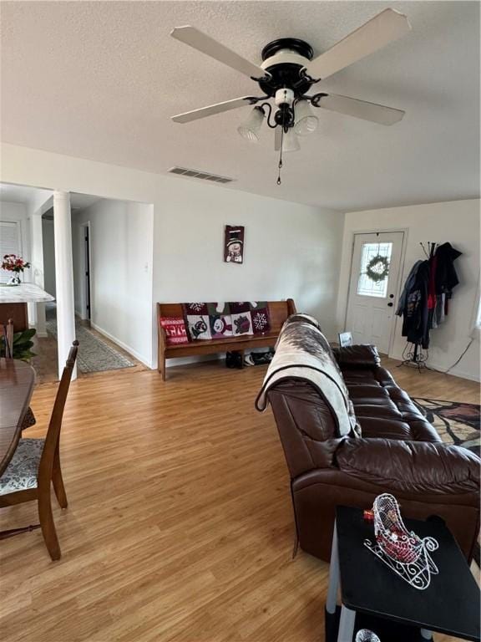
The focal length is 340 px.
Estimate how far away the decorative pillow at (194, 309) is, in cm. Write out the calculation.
Edge pixels: (184, 309), (208, 309)
True size ≈ 31.2 cm
Size in pixels = 208 - 184 = 24 px
Depth = focal length × true size / size in pixels = 340 × 31.2 / 24 = 442.0 cm
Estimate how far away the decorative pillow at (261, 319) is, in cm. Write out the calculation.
Edge pixels: (258, 307), (261, 334)
True size ≈ 40.3 cm
Size in pixels = √((261 - 258)² + (334 - 307)²) = 27 px
Depth = focal length × true size / size in pixels = 340 × 40.3 / 27 = 507.5 cm
